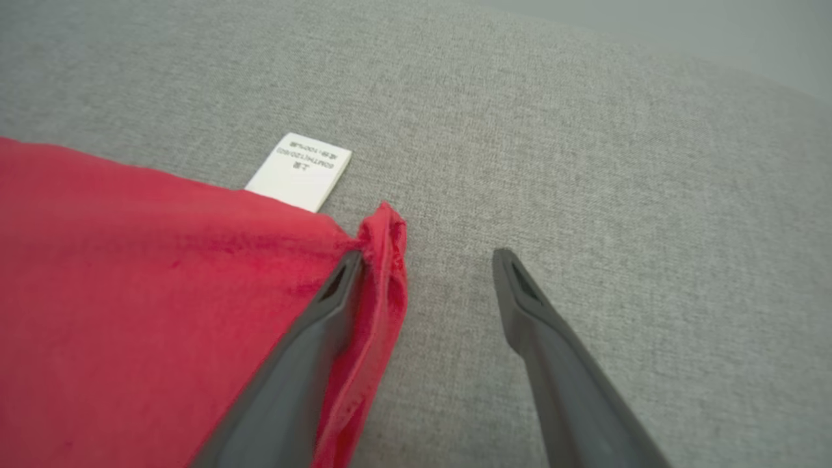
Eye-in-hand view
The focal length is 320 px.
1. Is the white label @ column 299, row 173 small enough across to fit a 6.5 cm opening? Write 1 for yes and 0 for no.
1
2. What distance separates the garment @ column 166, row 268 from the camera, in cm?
9.6 cm.
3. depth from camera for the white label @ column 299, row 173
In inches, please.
4.6 in.
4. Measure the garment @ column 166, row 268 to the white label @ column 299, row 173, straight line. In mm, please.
52 mm.
